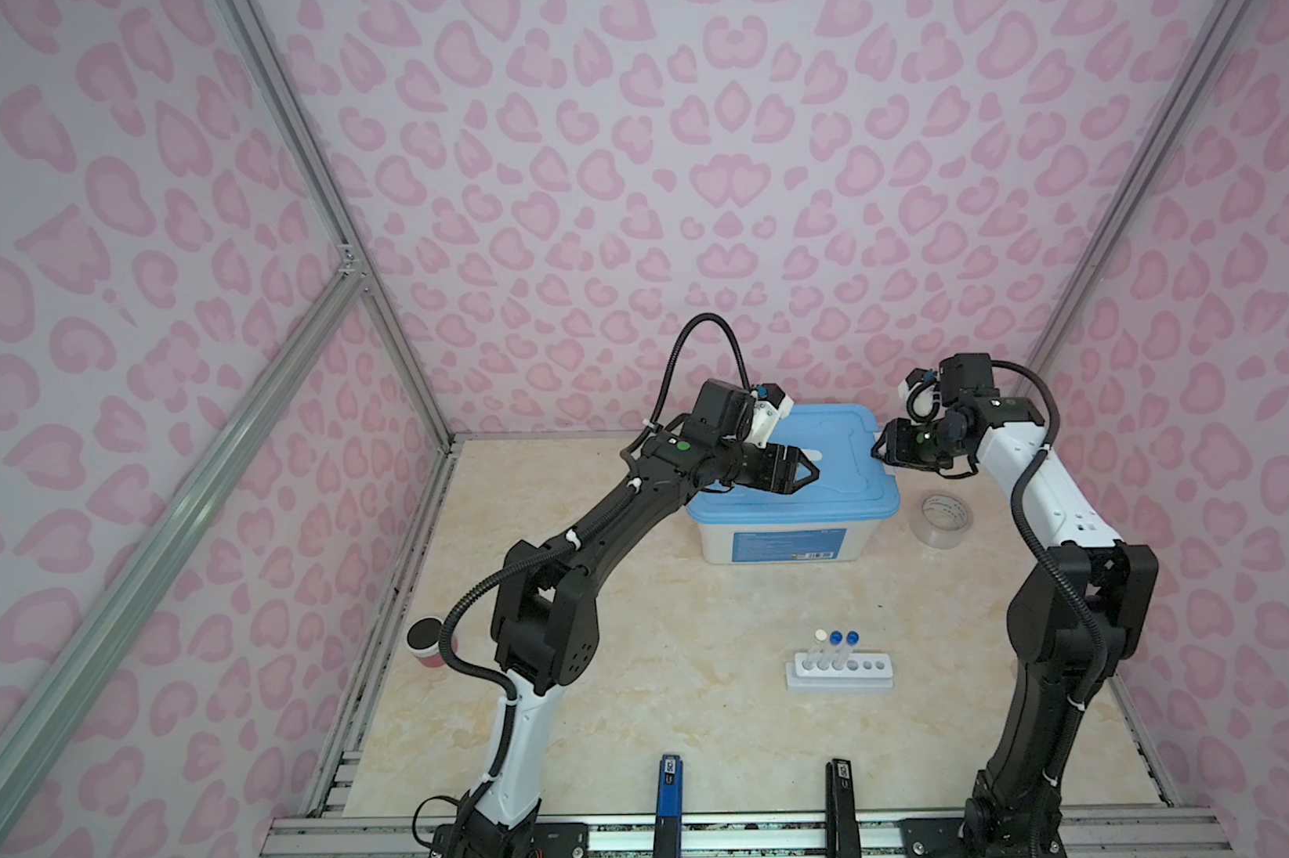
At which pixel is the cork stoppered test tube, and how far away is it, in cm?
(820, 636), 76.9 cm
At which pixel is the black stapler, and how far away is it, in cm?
(843, 850), 69.8 cm
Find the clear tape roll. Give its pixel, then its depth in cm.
(942, 521), 108.1 cm
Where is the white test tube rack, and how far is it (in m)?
(863, 672), 0.858 m
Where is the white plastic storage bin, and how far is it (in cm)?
(827, 542), 95.6 cm
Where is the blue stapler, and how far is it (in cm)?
(667, 846), 70.9 cm
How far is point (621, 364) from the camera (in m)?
1.13
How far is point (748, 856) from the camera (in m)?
0.76
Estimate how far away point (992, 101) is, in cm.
80.9
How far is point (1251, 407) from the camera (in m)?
0.73
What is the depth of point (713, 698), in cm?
88.1
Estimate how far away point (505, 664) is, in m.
0.59
